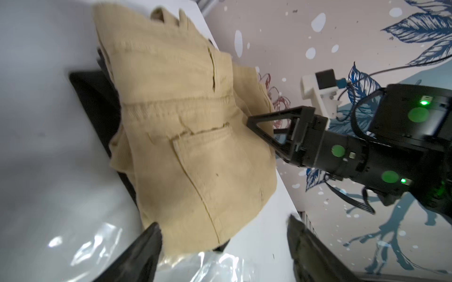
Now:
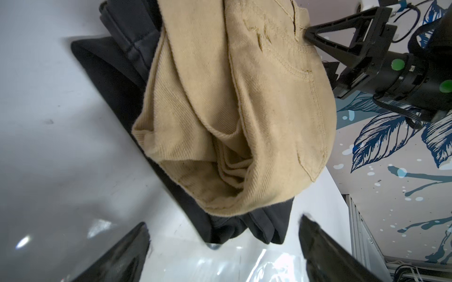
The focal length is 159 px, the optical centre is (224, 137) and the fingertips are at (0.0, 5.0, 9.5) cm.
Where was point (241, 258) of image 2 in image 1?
[190, 257]
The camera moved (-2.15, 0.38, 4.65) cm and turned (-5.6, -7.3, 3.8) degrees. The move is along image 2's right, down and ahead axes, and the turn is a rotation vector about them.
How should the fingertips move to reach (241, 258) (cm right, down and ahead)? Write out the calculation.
Match in image 1: (190, 257)
Lens distortion: small
With the camera's turn undone = (190, 257) rotated by (5.6, 7.3, -3.8) degrees = (219, 234)
Parallax in y = 234 - 258 = -24 px
Pixels from centre = 234 - 137 = 97 px
Depth = (focal length * move down - pixels from centre * move ahead) / parallax = (159 * 0.38 - 97 * 4.65) / (-24) = (60.42 - 451.05) / (-24) = -390.63 / (-24) = 16.3 cm
Right of the camera ≈ 1.7 cm
Down from the camera ≈ 11.7 cm
From the fingertips = (right, down, depth) - fingertips = (1.7, 11.7, 16.3) - (0.0, 5.0, 9.5) = (1.7, 6.7, 6.8) cm
If I closed now, would that point be between the fingertips? no
